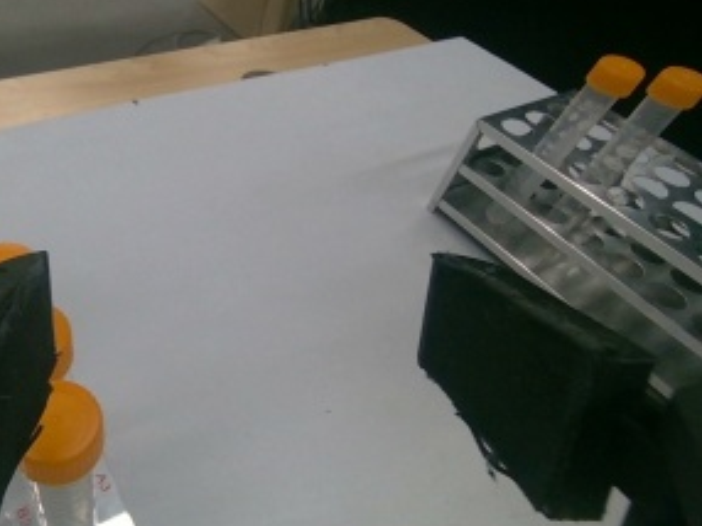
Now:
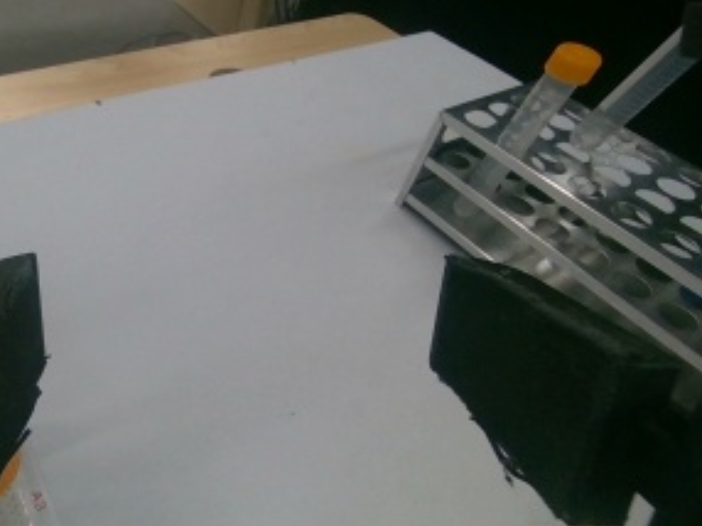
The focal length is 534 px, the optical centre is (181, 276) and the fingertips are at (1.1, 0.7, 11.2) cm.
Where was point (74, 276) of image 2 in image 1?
[115, 272]
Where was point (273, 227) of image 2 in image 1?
[307, 229]
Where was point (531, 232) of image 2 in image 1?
[564, 239]
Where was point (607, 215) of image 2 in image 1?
[643, 225]
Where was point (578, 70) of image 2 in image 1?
[620, 82]
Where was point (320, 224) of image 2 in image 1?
[353, 228]
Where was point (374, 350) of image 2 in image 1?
[405, 352]
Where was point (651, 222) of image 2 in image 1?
[689, 234]
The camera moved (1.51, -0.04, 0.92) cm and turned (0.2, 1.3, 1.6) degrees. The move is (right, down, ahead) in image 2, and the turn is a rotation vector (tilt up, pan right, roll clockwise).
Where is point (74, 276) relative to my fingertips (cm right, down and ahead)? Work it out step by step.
Same point in image 1: (115, 272)
Lens distortion: small
Corrected for the turn = (115, 272) rotated by (-0.2, -1.3, -1.6) degrees = (103, 276)
Shift in x = 103 - 74 = 29 px
Pixels from centre = 103 - 181 = -78 px
Depth = (focal length × move right - pixels from centre × move ahead) / shift = (534 × 1.51 - (-78) × 0.92) / 29 = (806.34 - (-71.76)) / 29 = 878.1 / 29 = 30.3 cm
Right of the camera = (x - centre x) × depth / focal length = (74 - 181) × 30.3 / 534 = -6.1 cm
Down from the camera = (y - centre y) × depth / focal length = (276 - 276) × 30.3 / 534 = 0.0 cm
From the fingertips = (right, down, depth) - fingertips = (-6.1, 0.0, 30.3) - (1.1, 0.7, 11.2) = (-7.2, -0.7, 19.1) cm
Would closing now pinch that exact spot? no
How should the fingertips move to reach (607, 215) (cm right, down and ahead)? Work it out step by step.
Same point in image 1: (643, 225)
Lens distortion: small, but the shift is too small to rely on once the turn is undone
Estimated depth ≈ 26.1 cm
Right of the camera ≈ 21.1 cm
Down from the camera ≈ -3.0 cm
From the fingertips = (right, down, depth) - fingertips = (21.1, -3.0, 26.1) - (1.1, 0.7, 11.2) = (20.0, -3.7, 14.9) cm
Would closing now pinch that exact spot? no
